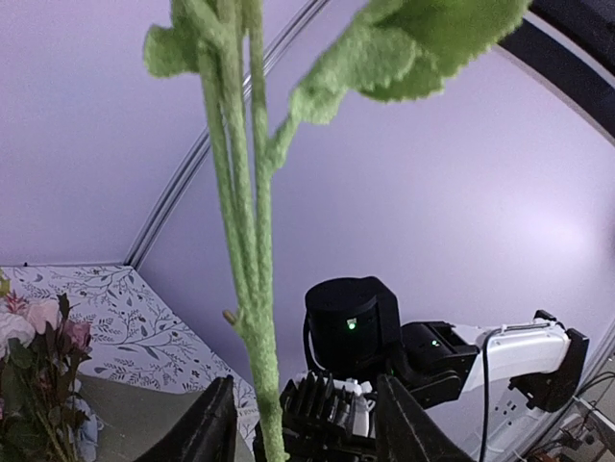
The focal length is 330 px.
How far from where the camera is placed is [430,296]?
1.983 ft

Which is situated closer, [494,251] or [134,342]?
[134,342]

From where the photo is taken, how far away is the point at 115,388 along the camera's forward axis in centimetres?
36.8

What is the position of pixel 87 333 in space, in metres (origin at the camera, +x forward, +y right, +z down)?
(0.342, -0.278, 0.137)

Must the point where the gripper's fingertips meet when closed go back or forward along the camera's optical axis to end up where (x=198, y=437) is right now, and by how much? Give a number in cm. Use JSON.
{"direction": "back", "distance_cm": 3.5}

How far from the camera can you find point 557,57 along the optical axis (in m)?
1.364

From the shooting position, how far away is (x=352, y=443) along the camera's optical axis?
0.588 feet

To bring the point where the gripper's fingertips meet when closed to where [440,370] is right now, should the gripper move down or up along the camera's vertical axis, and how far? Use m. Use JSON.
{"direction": "down", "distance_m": 0.073}

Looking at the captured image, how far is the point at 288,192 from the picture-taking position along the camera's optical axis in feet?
2.227

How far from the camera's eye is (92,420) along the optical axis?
27.3 cm

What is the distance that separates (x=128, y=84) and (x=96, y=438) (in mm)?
511

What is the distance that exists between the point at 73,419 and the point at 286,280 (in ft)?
1.563

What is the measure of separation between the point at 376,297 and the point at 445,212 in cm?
43.9

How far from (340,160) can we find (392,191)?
0.403ft

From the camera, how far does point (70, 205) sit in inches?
19.20

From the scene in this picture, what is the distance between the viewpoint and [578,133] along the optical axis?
0.543 m

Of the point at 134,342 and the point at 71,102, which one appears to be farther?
the point at 134,342

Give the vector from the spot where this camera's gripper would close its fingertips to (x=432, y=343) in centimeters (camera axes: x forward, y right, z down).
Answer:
(18.3, 11.9, 5.6)

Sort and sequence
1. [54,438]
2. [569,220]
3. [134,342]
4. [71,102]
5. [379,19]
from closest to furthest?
[379,19] → [54,438] → [71,102] → [134,342] → [569,220]

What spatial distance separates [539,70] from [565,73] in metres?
0.208

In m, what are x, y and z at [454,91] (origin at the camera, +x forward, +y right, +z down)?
(0.619, 0.323, -0.291)

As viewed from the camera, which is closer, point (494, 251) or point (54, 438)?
point (54, 438)

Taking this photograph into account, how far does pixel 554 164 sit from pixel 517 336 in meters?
0.477

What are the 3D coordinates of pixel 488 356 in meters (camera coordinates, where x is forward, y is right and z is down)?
(0.275, 0.184, 0.130)

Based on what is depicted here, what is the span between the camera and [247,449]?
0.383 m

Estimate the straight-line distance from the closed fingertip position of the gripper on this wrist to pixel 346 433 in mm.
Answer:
113

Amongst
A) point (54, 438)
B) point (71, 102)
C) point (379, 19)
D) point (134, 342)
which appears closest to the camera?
point (379, 19)
